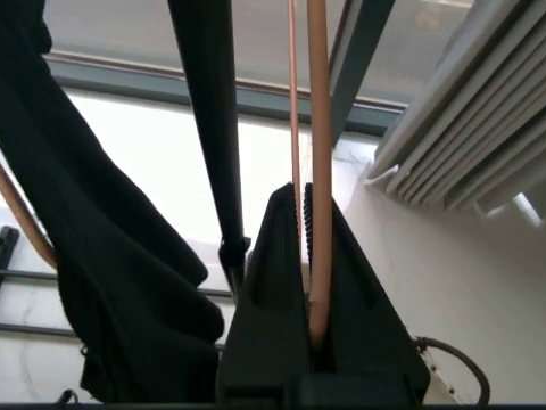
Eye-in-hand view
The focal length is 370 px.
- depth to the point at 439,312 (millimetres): 1041
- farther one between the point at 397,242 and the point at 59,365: point at 397,242
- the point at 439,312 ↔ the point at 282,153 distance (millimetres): 663
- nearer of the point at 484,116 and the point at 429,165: point at 484,116
